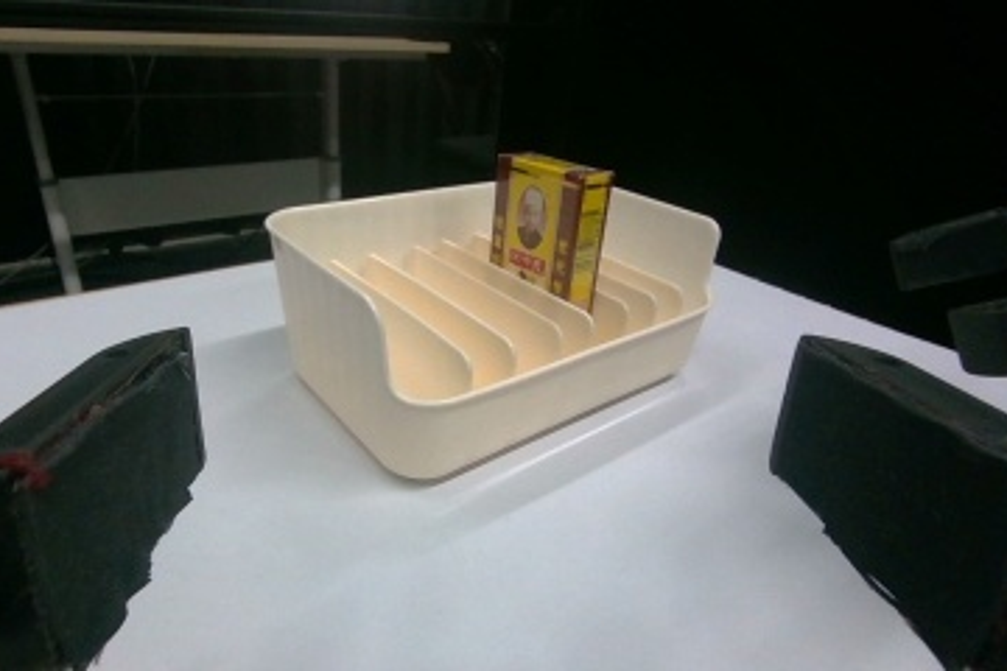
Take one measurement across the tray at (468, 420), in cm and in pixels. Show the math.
True size ≈ 23.9 cm
Edges: (291, 352), (707, 299)
Size in pixels = √((707 - 291)² + (352 - 299)²) = 419 px
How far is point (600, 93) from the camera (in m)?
1.10
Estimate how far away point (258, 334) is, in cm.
39.1
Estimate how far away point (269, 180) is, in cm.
183.7
